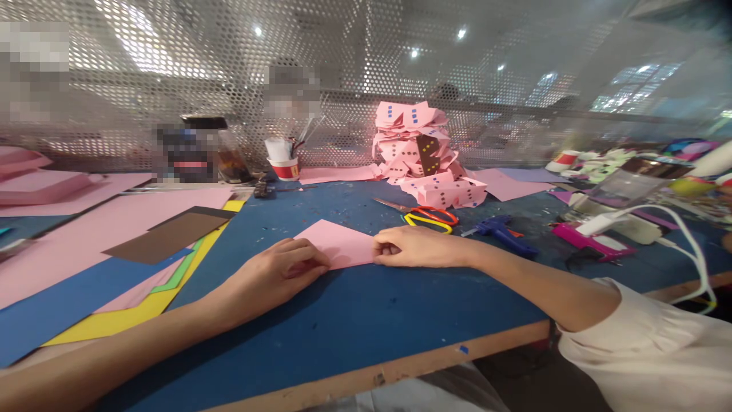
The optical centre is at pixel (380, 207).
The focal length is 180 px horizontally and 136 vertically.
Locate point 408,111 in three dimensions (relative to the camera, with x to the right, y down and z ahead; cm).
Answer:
(6.6, -29.6, 41.8)

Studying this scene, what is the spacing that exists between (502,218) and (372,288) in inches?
12.28

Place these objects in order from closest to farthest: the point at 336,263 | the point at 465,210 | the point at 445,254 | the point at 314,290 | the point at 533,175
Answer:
the point at 445,254 < the point at 314,290 < the point at 336,263 < the point at 465,210 < the point at 533,175

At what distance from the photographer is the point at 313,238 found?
0.31 m

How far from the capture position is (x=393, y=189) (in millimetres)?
492

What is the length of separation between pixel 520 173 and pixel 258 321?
0.90 m

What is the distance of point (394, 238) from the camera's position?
0.782 feet

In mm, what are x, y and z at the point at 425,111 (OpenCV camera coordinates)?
(104, -289, 408)

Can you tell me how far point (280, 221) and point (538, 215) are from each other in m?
0.58

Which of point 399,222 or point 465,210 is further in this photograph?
point 465,210

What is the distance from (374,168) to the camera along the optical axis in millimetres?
573

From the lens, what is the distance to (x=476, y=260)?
19.5cm

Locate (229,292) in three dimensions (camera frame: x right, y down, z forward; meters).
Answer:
(-0.144, 0.108, 0.171)

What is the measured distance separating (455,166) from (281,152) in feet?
1.53

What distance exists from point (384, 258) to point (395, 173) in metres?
0.34

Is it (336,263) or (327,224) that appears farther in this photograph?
(327,224)

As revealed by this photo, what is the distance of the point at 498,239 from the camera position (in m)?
0.33

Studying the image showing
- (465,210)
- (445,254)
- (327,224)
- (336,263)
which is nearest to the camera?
(445,254)

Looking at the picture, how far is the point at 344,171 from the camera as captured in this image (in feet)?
1.85

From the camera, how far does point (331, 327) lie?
0.632ft

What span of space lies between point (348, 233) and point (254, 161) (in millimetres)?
438

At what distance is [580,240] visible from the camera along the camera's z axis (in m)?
0.33
